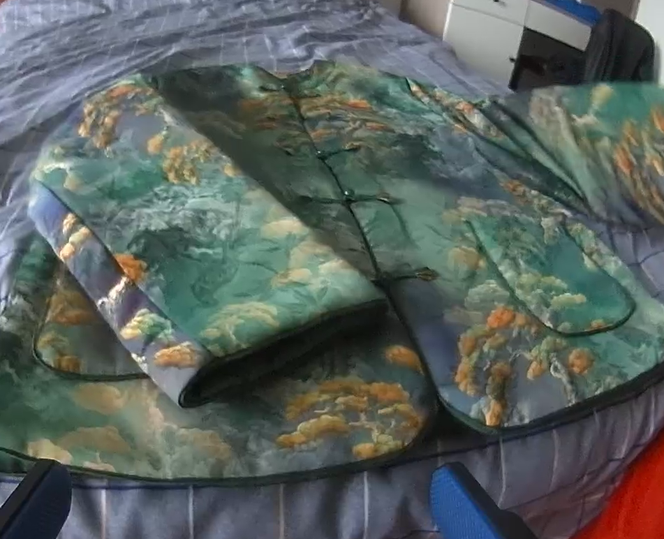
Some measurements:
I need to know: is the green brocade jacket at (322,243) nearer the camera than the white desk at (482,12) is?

Yes

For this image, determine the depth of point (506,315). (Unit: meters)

Roughly 0.293 meters

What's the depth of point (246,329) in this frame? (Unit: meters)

Roughly 0.212 meters

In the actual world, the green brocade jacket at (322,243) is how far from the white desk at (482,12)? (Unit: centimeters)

Roughly 183.8 centimeters

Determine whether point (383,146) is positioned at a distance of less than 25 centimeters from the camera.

No

